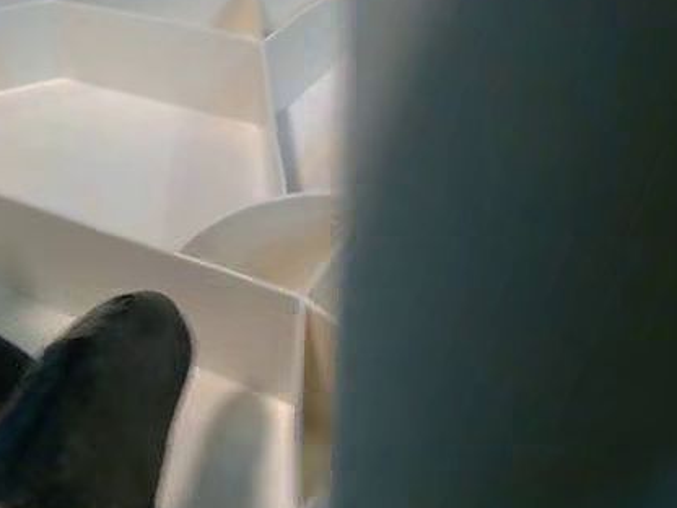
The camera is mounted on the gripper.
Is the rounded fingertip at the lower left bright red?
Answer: No, the rounded fingertip at the lower left is black or dark grey.
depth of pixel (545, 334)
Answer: Close to 0.060 m.
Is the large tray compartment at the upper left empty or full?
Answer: The visible part of that compartment is empty.
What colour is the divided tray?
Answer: The divided tray is white or cream.
